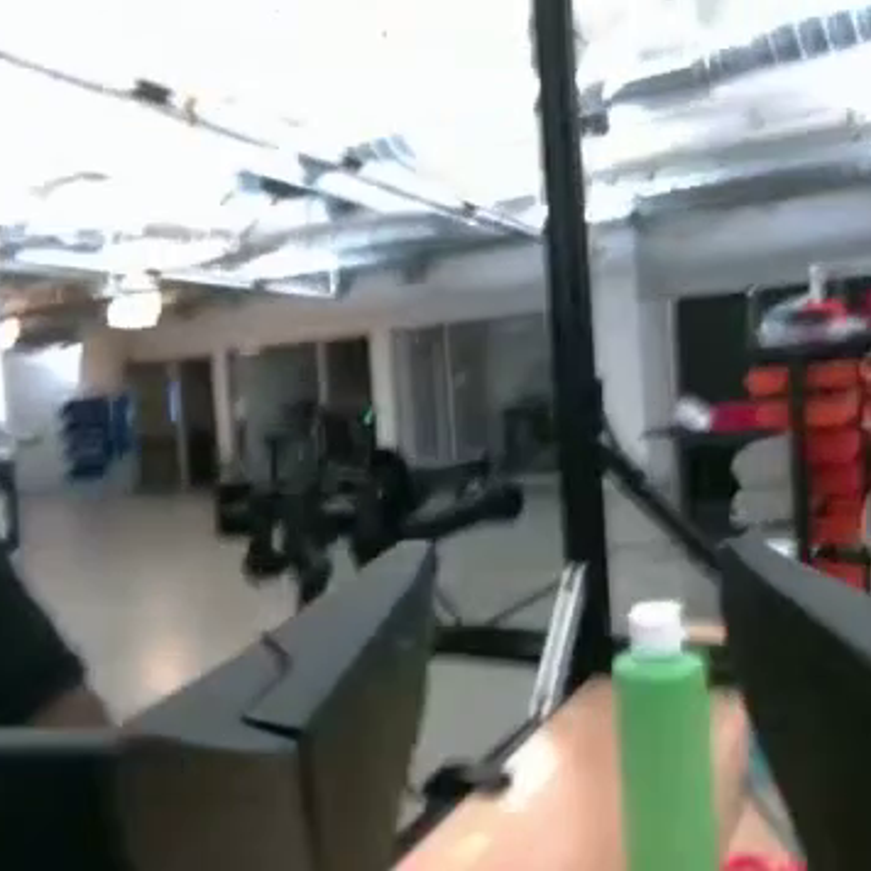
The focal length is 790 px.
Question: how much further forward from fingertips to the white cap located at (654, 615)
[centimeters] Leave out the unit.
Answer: 27.0

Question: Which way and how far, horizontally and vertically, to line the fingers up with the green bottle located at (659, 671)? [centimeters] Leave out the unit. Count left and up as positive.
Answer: [-7.4, -20.6]

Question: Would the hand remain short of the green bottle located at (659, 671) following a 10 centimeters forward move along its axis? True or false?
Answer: True

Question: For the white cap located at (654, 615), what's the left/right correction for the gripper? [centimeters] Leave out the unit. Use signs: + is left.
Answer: -7.4

